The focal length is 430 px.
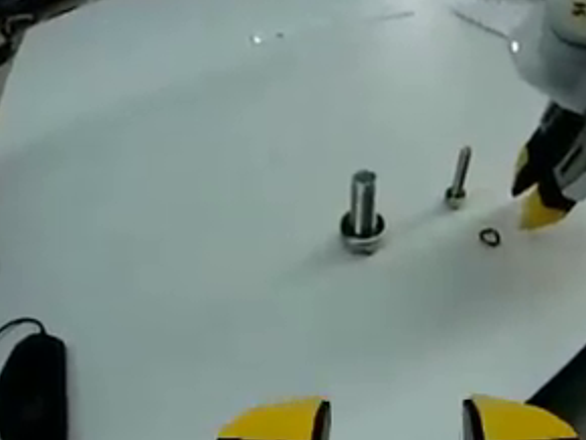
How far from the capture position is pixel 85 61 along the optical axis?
654 mm

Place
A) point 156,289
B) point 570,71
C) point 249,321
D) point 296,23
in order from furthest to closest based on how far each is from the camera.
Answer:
point 296,23
point 156,289
point 249,321
point 570,71

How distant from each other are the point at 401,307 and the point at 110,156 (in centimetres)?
35.2

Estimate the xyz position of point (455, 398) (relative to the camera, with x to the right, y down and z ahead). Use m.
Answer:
(0.100, 0.117, 0.245)

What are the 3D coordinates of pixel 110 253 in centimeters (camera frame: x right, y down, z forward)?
(-16.5, 2.9, 35.7)

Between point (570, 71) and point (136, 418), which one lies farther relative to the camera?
point (136, 418)

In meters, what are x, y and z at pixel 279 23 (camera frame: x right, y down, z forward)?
(-0.034, -0.328, 0.668)

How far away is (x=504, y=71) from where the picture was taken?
0.52 meters

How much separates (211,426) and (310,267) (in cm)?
14.2

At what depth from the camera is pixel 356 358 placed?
274 millimetres

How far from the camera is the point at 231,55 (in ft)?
1.94

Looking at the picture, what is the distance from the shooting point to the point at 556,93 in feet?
0.67

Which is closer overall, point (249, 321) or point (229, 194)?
point (249, 321)

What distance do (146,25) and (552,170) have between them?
74.7cm

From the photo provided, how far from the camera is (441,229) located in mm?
341

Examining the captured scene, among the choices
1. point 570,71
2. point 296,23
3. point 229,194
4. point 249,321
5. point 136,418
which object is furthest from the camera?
point 296,23

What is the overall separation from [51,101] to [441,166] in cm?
56.5

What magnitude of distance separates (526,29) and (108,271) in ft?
1.19

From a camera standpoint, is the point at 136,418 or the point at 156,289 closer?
the point at 136,418

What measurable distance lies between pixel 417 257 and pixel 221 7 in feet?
2.17

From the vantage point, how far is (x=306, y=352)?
0.924 ft

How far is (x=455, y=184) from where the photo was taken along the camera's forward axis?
1.127 feet

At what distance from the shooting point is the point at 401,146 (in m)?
0.42
